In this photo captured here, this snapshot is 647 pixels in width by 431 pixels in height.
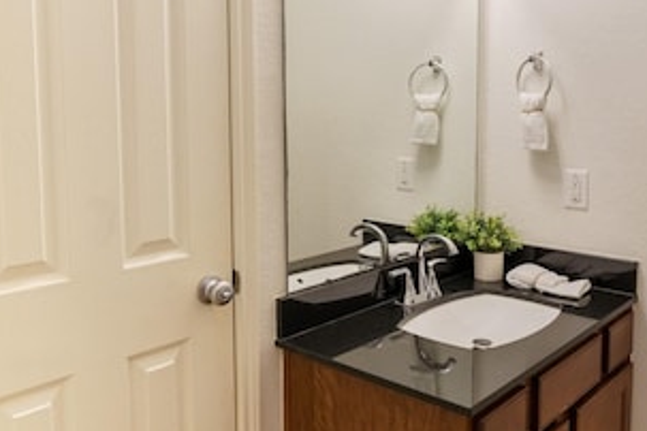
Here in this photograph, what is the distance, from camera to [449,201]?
7.10 feet

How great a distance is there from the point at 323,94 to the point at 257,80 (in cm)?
24

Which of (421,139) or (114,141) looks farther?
(421,139)

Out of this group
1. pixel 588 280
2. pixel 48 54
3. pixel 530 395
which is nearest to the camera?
pixel 48 54

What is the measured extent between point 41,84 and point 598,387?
1.55m

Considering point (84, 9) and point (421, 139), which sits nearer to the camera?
point (84, 9)

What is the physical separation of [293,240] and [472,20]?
3.36 ft

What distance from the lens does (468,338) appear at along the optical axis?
1899 millimetres

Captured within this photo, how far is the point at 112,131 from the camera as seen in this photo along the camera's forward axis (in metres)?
1.35

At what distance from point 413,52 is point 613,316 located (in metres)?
0.98

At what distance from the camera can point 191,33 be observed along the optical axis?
144 centimetres

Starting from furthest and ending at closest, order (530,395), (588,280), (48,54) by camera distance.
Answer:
1. (588,280)
2. (530,395)
3. (48,54)

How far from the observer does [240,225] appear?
5.19ft

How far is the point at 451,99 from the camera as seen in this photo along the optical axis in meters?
2.13

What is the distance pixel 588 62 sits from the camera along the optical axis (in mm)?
1925

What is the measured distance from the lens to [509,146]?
2164 millimetres

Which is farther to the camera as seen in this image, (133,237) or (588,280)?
(588,280)

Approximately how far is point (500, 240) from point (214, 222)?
0.99m

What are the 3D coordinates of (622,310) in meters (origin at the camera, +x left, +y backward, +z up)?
(-0.87, -1.85, -0.27)

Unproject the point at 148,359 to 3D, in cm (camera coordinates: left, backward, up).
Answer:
(36, -148, -30)

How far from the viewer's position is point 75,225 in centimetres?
133

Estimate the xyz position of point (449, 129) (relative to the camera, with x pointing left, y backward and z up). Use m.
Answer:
(-0.42, -2.14, 0.29)

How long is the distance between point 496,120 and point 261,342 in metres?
1.10
